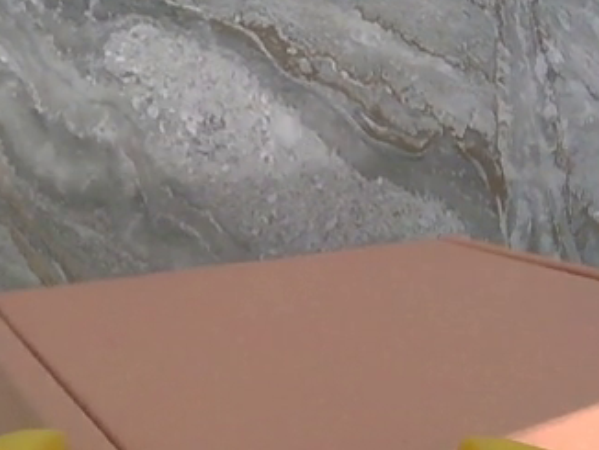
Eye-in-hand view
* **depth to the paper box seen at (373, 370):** 12.3 centimeters
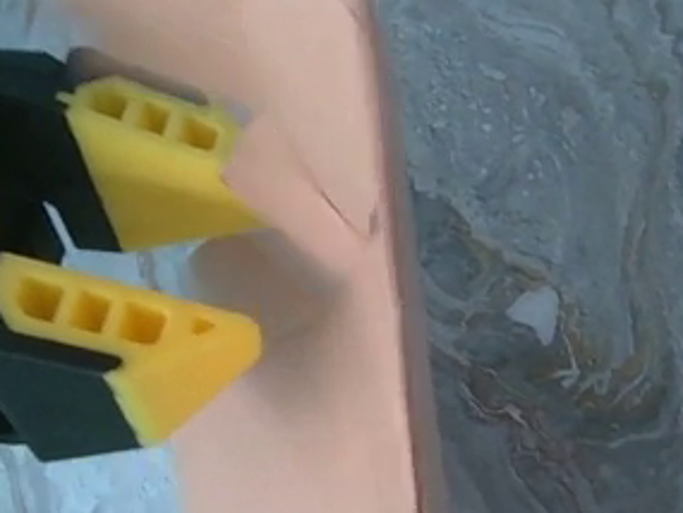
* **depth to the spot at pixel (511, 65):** 37.5 centimeters
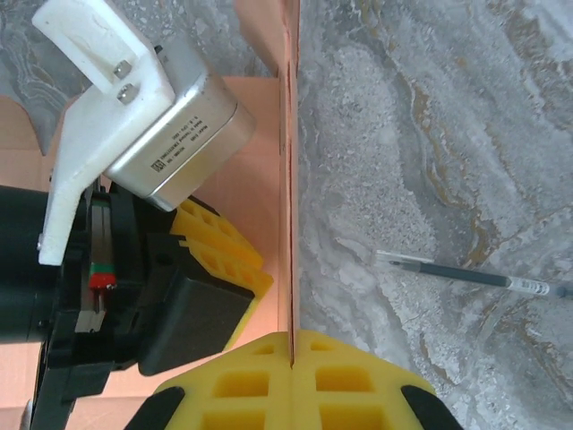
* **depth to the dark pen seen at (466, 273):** 21.9 centimeters
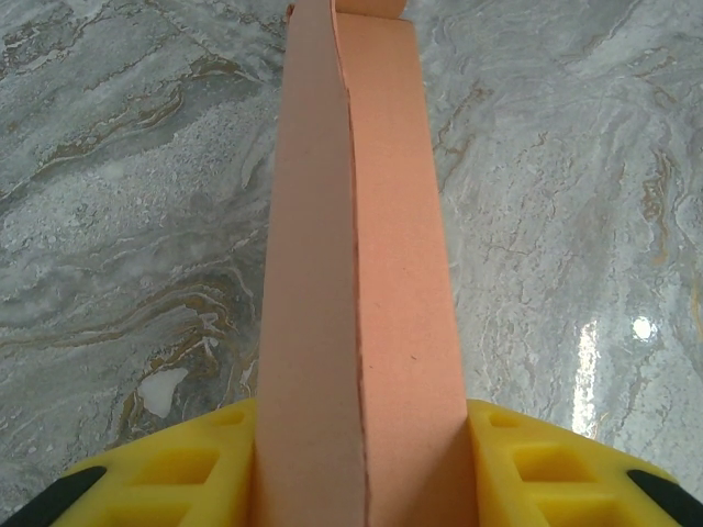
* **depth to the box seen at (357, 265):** 7.9 centimeters
